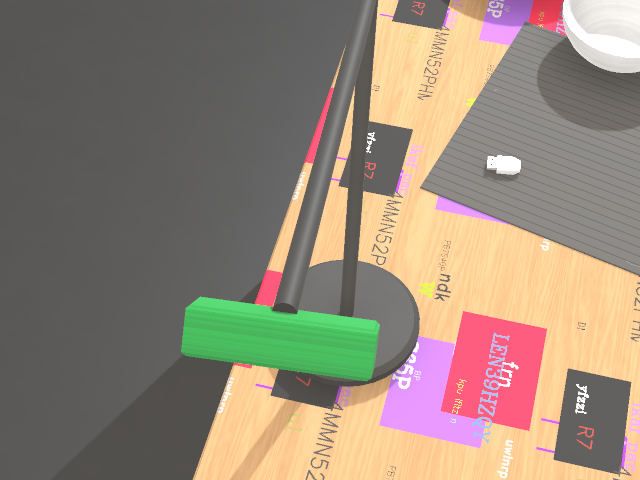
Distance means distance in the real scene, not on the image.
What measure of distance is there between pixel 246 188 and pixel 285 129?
0.144m

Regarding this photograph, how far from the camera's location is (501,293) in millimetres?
1100

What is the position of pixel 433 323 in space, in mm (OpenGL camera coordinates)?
(97, -71, -1080)

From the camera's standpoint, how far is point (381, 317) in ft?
3.483

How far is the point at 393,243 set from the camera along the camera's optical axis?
1.133m

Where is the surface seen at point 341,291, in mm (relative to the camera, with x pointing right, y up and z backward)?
(18, -43, -1046)

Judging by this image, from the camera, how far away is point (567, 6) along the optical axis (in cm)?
127.0

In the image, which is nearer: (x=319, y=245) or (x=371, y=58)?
(x=371, y=58)

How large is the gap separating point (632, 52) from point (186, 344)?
822 mm

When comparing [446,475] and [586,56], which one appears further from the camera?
[586,56]

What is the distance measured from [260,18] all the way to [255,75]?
0.146m

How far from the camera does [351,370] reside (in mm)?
585

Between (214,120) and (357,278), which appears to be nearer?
(357,278)

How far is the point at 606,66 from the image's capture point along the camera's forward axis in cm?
123.5

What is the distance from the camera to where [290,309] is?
1.955 ft

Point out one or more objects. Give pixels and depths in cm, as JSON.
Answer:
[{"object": "plug", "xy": [504, 164], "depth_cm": 118.0}]

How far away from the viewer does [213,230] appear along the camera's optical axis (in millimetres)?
1990

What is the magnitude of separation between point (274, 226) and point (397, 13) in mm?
726
